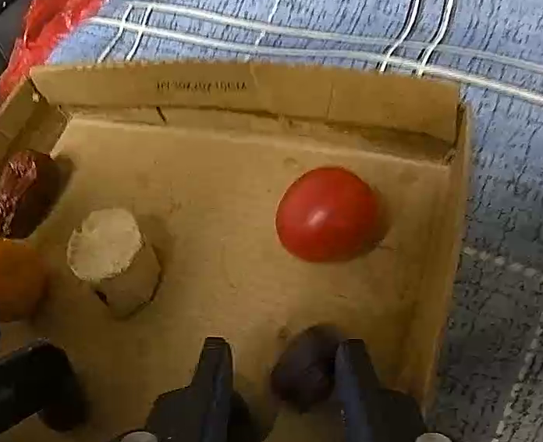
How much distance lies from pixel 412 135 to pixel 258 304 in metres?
0.077

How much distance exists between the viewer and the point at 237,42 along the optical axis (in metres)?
0.227

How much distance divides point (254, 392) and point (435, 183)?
0.092m

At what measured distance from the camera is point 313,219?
14.1 cm

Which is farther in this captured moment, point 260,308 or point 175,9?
point 175,9

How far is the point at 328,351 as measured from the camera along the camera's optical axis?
0.131m

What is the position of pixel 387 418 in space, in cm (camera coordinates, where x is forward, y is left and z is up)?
(8.6, -2.3, -3.9)

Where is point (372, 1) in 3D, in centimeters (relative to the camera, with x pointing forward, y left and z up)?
(20.7, -4.8, 10.4)

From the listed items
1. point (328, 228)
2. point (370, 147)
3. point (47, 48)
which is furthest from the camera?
point (47, 48)

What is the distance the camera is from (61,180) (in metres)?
0.214

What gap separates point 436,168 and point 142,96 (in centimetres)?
12.2

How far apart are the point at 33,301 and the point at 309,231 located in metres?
0.117

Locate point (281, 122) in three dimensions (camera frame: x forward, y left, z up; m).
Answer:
(0.179, -0.004, 0.037)

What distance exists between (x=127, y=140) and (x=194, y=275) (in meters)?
0.080

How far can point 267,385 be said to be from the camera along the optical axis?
144 mm

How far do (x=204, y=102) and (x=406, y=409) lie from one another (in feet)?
0.451

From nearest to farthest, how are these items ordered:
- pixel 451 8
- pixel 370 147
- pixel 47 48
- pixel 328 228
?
pixel 328 228
pixel 370 147
pixel 451 8
pixel 47 48

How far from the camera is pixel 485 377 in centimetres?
12.6

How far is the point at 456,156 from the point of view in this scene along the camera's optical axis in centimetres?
14.2

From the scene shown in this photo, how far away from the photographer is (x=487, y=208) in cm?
15.2

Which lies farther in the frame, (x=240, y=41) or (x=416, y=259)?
(x=240, y=41)

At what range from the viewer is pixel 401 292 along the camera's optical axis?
14.7 cm

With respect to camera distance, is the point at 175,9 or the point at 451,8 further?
the point at 175,9
